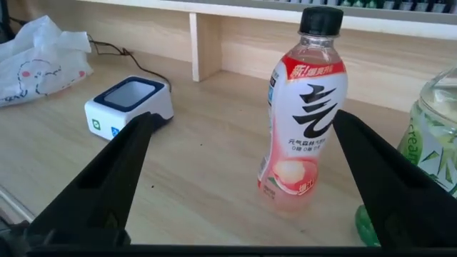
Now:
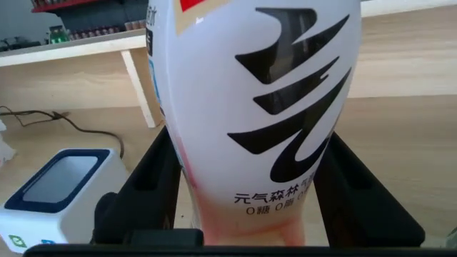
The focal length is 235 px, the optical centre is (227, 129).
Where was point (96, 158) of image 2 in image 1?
[154, 87]
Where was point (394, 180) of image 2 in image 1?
hidden
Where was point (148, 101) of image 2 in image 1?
[199, 60]
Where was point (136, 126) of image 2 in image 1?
[184, 76]
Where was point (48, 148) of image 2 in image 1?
[115, 75]
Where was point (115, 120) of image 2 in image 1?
[168, 67]
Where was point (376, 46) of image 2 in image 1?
[402, 61]
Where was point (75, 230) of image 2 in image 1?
hidden
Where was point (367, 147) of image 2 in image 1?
hidden
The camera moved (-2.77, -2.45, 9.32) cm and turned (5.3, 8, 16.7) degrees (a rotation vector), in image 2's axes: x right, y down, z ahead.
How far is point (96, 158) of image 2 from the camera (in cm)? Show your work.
Match in image 1: (154, 87)
Lens distortion: small
Without the rotation = (154, 87) rotated by (-5.3, -8, -16.7) degrees = (111, 136)
Parallax in y = 136 − 158 = -22 px
Pixels from centre = 136 − 129 = 7 px
Depth = (focal length × move down − pixels from centre × move ahead) / parallax = (235 × (-2.45) − 7 × 9.32) / (-22) = (-575.75 − 65.24) / (-22) = -640.99 / (-22) = 29.1 cm
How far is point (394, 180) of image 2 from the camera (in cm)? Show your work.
Match in image 1: hidden, so can't triangulate
Estimated depth ≈ 25.9 cm
